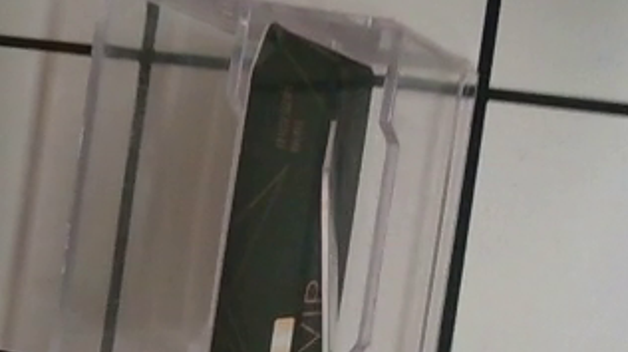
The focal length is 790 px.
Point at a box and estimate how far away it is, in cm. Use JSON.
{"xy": [271, 148], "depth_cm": 18.7}
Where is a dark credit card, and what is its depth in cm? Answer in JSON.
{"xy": [267, 327], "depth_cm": 19.3}
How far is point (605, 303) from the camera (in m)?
0.213
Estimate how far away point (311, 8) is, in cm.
22.8
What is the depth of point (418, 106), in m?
0.224
